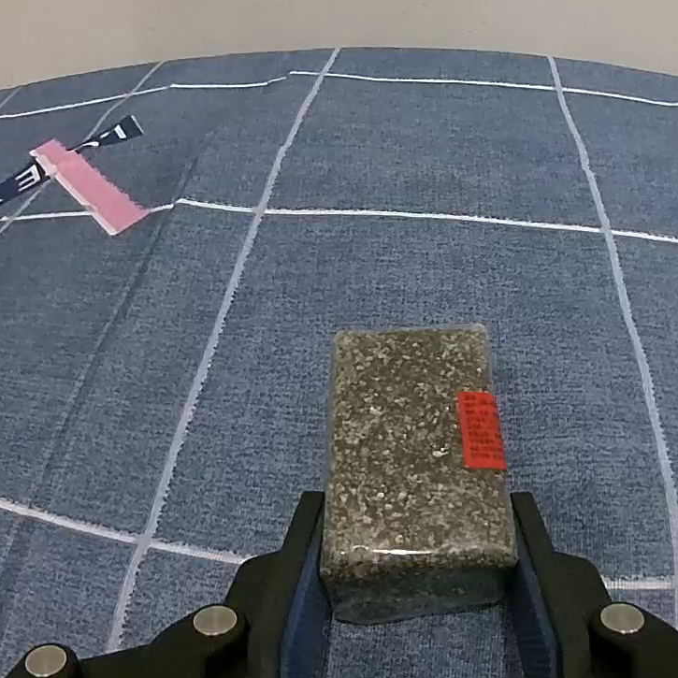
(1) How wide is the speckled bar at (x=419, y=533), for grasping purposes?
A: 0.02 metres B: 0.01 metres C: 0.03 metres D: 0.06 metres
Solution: C
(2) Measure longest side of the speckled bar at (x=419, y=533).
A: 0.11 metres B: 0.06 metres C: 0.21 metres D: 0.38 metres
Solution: B
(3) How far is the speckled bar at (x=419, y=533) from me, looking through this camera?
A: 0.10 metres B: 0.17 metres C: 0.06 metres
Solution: A
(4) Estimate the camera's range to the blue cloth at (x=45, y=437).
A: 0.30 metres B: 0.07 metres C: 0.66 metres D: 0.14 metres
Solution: D
